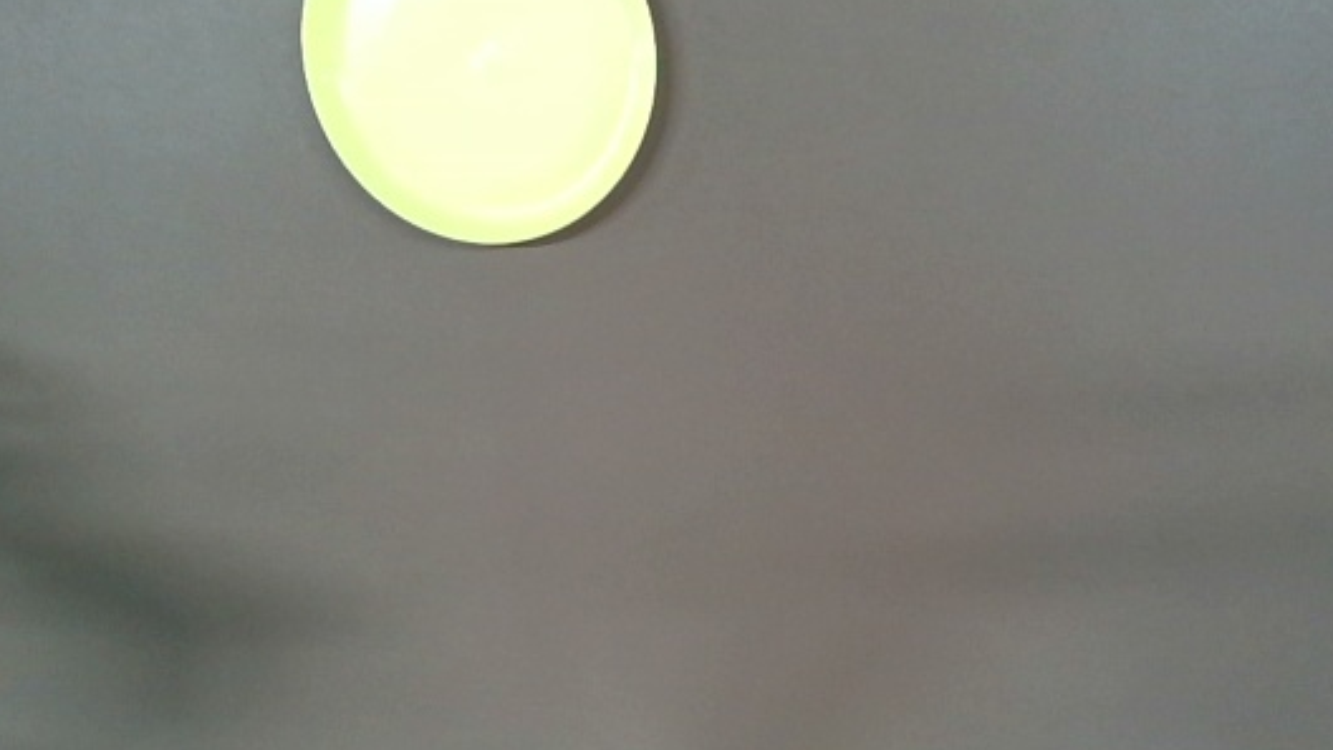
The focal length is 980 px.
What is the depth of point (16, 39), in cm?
52.3
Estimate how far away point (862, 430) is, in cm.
59.5
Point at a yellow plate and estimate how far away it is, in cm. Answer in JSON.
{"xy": [478, 39], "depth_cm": 51.7}
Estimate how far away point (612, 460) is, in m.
0.605
